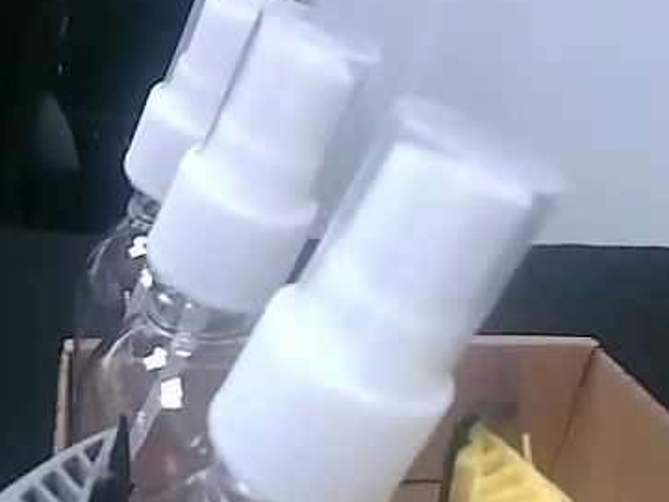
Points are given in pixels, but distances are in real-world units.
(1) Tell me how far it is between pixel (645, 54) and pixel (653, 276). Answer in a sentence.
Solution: The distance of pixel (645, 54) from pixel (653, 276) is about 68.4 centimetres.
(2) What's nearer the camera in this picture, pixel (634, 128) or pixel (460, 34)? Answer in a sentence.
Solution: Comparing pixel (634, 128) with pixel (460, 34), the nearer to the camera is pixel (634, 128).
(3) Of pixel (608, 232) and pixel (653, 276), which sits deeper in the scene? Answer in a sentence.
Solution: Comparing how far pixel (608, 232) and pixel (653, 276) are from the camera, the farther is pixel (608, 232).
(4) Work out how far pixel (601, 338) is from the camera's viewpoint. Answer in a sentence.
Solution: Pixel (601, 338) is at a depth of 41.9 centimetres.
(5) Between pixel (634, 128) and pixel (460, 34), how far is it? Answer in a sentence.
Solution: From pixel (460, 34) to pixel (634, 128) it is 43.5 centimetres.
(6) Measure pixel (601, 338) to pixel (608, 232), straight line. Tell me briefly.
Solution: Straight-line distance, pixel (601, 338) to pixel (608, 232): 75.8 centimetres.
